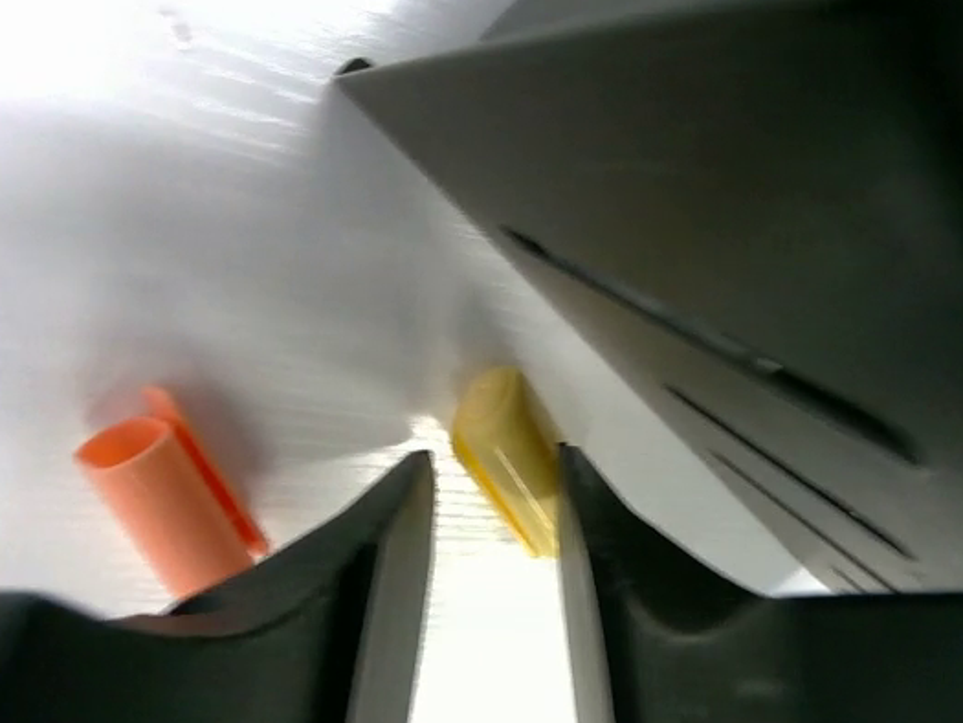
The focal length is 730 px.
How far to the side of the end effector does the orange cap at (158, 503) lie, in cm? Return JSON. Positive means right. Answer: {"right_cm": -5.8}
